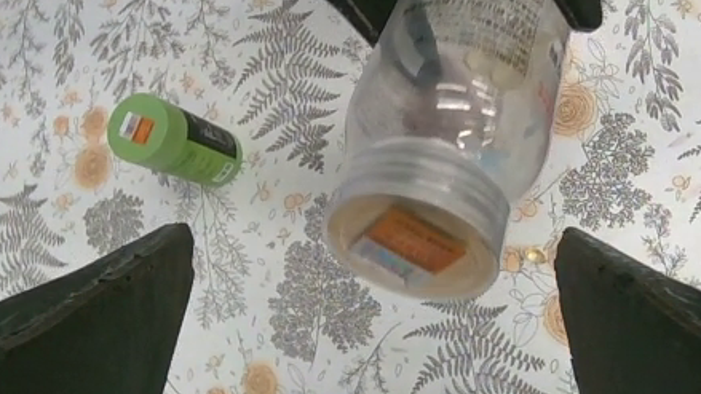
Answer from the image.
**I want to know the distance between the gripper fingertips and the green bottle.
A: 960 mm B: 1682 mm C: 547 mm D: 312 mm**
D

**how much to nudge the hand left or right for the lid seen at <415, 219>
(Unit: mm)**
right: 10 mm

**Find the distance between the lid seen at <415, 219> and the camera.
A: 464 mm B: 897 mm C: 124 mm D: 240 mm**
C

